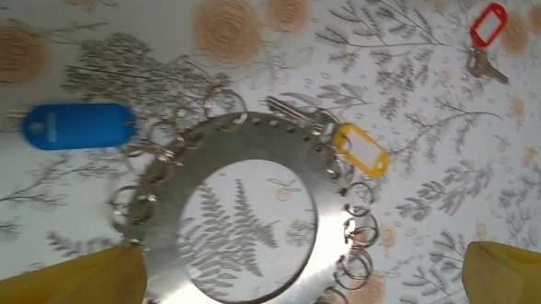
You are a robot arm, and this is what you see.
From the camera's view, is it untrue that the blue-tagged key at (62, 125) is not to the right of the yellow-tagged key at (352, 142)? no
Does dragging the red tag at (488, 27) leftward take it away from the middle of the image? no
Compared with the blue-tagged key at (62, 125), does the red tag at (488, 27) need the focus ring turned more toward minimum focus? no
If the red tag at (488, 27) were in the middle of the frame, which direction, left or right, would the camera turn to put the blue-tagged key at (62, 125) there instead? left
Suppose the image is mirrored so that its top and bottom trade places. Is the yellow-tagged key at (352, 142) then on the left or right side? right
